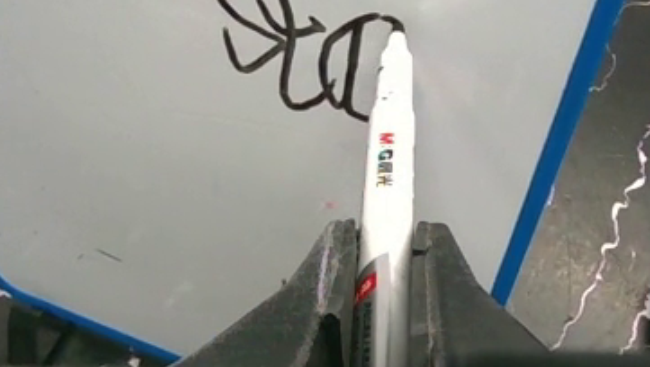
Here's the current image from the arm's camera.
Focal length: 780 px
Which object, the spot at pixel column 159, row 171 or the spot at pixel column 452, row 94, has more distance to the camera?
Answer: The spot at pixel column 159, row 171, by depth.
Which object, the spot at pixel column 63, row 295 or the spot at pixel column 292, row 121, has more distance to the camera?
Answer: The spot at pixel column 63, row 295, by depth.
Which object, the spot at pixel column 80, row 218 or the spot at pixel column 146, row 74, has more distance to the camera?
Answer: The spot at pixel column 80, row 218, by depth.
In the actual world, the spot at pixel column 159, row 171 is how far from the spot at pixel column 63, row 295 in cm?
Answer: They're about 10.3 centimetres apart.
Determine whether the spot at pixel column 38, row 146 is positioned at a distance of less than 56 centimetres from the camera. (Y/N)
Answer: Y.
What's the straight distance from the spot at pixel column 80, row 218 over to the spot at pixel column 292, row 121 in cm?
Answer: Roughly 11.2 centimetres in a straight line.
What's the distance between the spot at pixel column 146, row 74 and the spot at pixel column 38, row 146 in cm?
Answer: About 6.5 centimetres.
